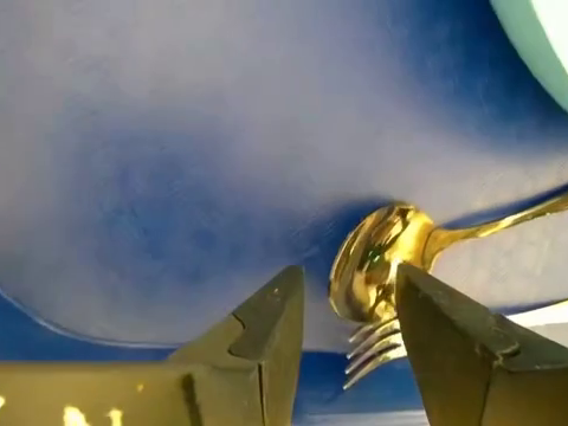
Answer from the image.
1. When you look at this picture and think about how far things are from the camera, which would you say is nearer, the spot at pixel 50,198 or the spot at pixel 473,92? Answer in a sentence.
The spot at pixel 50,198 is closer to the camera.
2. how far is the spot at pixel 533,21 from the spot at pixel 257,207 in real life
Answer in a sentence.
I get 9.6 cm.
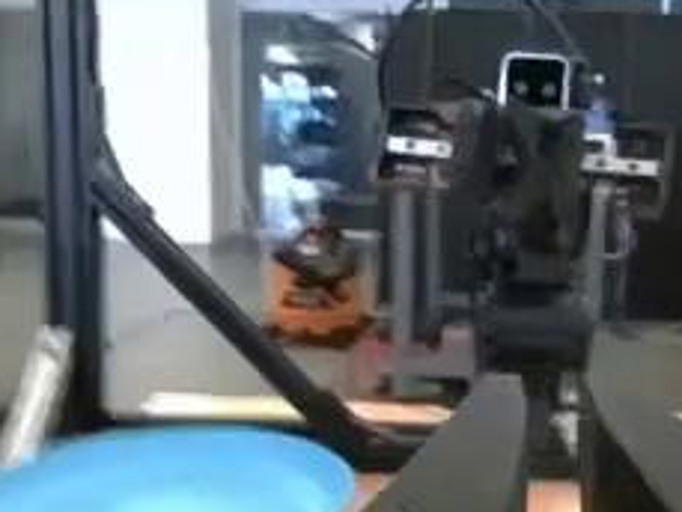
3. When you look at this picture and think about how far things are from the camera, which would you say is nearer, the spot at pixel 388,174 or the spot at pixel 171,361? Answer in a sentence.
The spot at pixel 388,174 is closer to the camera.
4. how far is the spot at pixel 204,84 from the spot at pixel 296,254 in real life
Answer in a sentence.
I get 129.8 cm.
